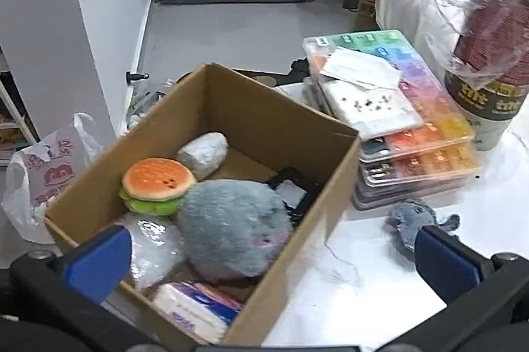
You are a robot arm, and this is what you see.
how wide the grey furry plush at column 236, row 226 is (cm)? Round it. Reply in plain English. My estimate is 8 cm.
Estimate the true distance between the burger plush at column 155, row 185 and the plastic bag at column 44, row 166. Measure in cm. Round it. Reply in plain English. They're about 87 cm apart.
Which sits further from the lens, the plastic bag at column 44, row 166 or the grey furry plush at column 236, row 226? Reply in plain English. The plastic bag is farther.
Along the viewing direction, how far away is the burger plush at column 155, row 185 (cm)? Round it. Reply in plain English. About 33 cm from the camera.
